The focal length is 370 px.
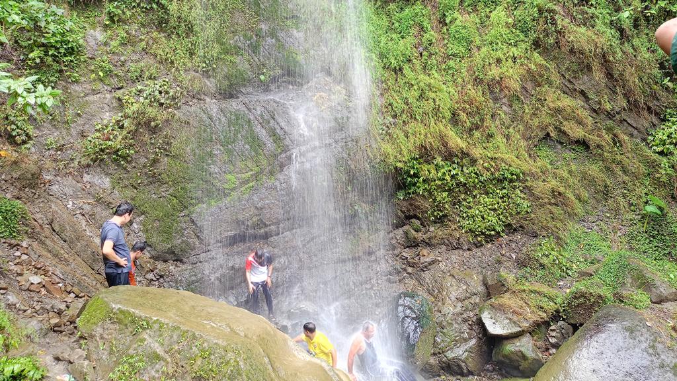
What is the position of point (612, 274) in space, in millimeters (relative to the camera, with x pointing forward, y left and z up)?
(6848, -5034, -1548)

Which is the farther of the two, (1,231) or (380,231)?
(380,231)

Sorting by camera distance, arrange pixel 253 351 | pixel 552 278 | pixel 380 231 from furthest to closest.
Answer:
pixel 380 231 → pixel 552 278 → pixel 253 351

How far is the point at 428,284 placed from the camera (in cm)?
783

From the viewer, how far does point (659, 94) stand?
870cm

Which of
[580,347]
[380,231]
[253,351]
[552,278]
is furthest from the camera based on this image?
[380,231]

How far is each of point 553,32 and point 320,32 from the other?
5931 millimetres

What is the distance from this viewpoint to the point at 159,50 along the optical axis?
28.5 feet

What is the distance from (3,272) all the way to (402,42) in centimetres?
940

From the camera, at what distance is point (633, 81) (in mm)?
8719

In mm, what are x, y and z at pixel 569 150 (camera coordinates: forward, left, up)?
(8672, -5375, 930)

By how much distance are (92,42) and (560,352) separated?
35.2 feet

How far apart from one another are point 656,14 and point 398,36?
6.15 metres

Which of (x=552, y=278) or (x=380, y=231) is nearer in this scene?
(x=552, y=278)

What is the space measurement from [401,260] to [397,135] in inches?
113

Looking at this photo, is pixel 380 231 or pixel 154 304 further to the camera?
pixel 380 231

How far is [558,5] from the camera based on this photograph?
369 inches

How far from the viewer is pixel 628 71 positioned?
8781 mm

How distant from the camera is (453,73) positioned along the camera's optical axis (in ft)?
30.8

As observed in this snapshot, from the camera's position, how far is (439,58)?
970 cm

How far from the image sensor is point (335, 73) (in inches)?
386

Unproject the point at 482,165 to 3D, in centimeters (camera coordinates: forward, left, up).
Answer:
(829, -321, 55)

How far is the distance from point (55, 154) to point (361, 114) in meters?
6.37
